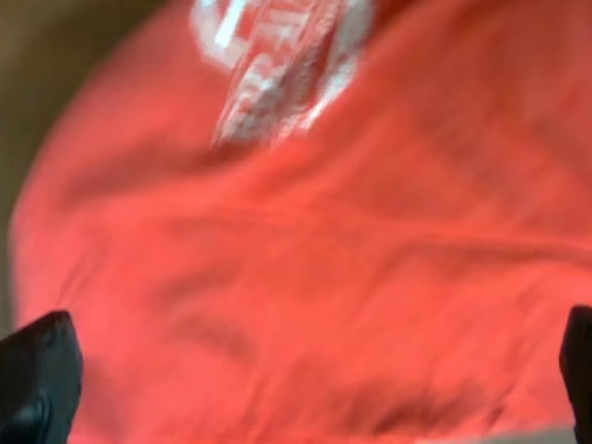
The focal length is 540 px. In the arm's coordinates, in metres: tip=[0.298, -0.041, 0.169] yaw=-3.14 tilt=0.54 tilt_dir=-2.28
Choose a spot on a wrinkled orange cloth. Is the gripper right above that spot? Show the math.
Wrinkled orange cloth: at (467, 113)
Spot straight below the gripper: (188, 197)
Error right in the picture ≈ 0.160 m
Error up in the picture ≈ 0.044 m
Picture right, in the arm's axes = (cos(yaw), sin(yaw)) = (cos(-3.14), sin(-3.14)) = (-1.000, -0.002)
Picture up, in the arm's axes = (-sin(yaw), cos(yaw)) = (0.002, -1.000)
Move = error right * picture right + error up * picture up = 0.160 * (-1.000, -0.002) + 0.044 * (0.002, -1.000) = (-0.160, -0.044) m
New position = tip + move = (0.298, -0.041) + (-0.160, -0.044) = (0.138, -0.085) m
Distance to move = sqrt((-0.160)^2 + (-0.044)^2) = 0.166 m
Lined up (within 0.02 m)? 0.166 >= 0.02, so no
